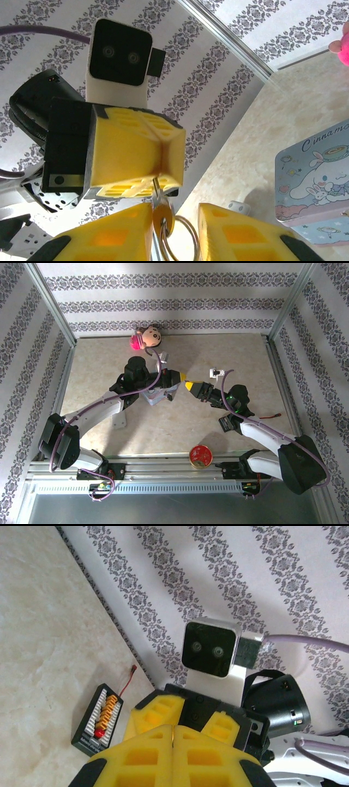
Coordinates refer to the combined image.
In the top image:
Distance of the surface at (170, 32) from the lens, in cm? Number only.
77.3
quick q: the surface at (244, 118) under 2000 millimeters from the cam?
Yes.
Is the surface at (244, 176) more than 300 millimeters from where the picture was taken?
Yes.
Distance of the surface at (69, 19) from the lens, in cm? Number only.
69.7
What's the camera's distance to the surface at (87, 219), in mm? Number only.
708
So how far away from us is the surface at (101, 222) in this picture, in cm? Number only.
7.2
